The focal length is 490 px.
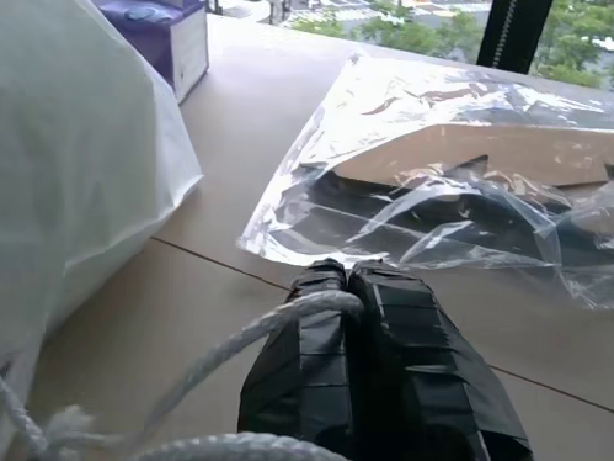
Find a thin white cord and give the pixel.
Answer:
[239,345]

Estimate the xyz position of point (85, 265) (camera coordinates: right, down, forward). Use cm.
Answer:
(-8.3, 1.3, 18.0)

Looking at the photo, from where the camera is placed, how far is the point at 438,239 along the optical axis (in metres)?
0.23

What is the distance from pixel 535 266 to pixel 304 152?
0.445 ft

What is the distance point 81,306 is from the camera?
205 mm

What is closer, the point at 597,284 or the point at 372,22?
the point at 597,284

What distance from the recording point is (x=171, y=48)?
12.89 inches

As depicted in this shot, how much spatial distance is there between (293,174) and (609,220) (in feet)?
0.51

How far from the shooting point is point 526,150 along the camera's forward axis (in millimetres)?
262

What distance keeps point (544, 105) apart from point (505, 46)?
0.44 meters

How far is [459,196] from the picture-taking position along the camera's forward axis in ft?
0.79

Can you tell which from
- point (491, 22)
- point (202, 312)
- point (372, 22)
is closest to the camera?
point (202, 312)

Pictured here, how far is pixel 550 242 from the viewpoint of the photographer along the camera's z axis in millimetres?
223

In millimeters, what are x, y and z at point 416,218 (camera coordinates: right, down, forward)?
(54, -6, 242)

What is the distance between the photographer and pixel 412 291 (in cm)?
7.6

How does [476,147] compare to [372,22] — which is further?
[372,22]

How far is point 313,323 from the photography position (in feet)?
0.23

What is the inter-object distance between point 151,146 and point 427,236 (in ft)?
0.44
